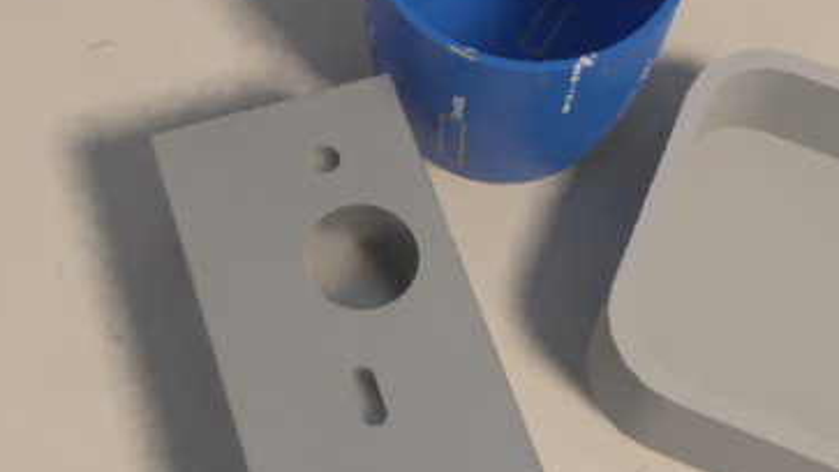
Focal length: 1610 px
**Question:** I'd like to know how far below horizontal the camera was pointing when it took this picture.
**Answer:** 65°

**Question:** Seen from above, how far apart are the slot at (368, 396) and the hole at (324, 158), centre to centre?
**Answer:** 5 centimetres

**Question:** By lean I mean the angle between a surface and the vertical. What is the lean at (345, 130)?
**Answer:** 90°

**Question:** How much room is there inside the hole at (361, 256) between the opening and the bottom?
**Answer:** 2 centimetres

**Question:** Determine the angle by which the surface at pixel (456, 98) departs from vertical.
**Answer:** 2°

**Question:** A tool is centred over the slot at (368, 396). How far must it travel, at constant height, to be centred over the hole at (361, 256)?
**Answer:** 3 centimetres

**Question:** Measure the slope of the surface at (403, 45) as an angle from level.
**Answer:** 89°

